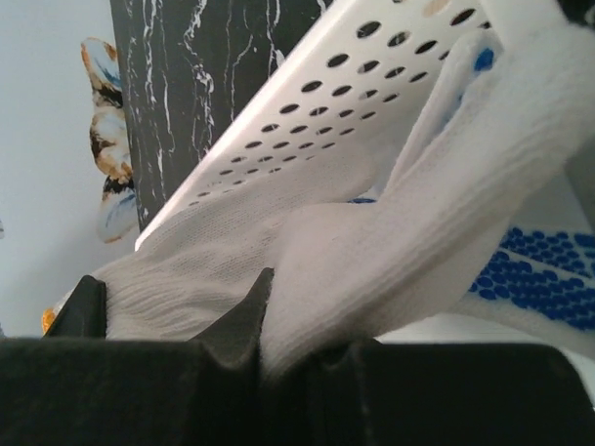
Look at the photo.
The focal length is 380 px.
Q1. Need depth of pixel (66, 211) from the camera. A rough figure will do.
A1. It's about 54 cm away.

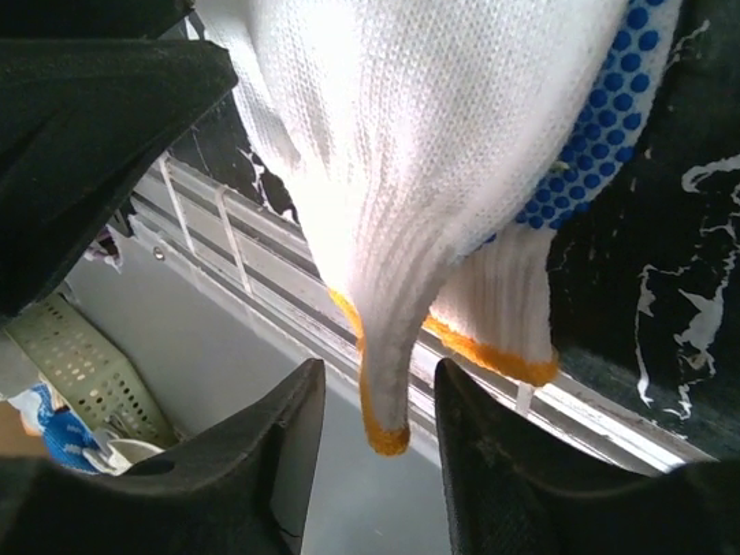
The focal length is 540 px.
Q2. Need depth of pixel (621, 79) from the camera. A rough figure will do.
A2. It's about 10 cm away.

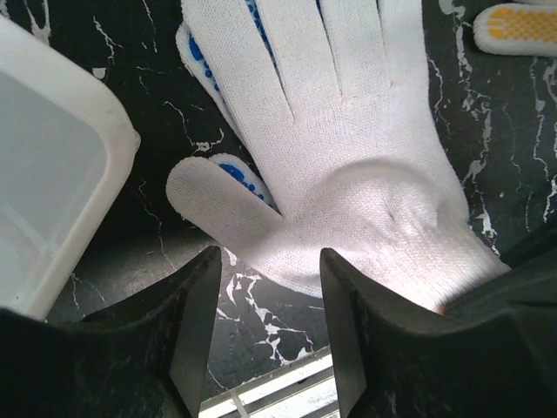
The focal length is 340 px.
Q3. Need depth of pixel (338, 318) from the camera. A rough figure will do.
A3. It's about 11 cm away.

